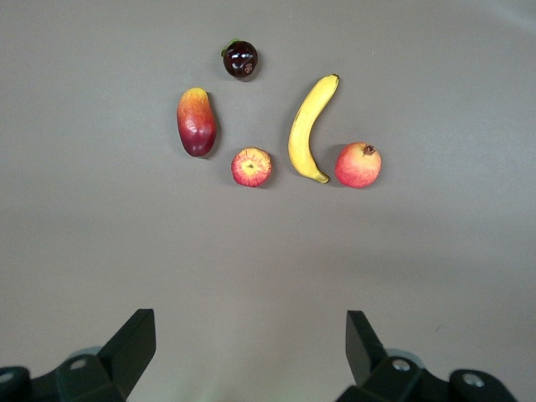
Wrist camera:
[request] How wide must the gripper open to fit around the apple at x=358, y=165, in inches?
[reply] 2.9 inches.
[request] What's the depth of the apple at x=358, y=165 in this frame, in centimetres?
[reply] 53.4 centimetres.
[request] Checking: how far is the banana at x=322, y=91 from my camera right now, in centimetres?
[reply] 55.8 centimetres.
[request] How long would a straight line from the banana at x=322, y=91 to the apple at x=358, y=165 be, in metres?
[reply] 0.143 metres.
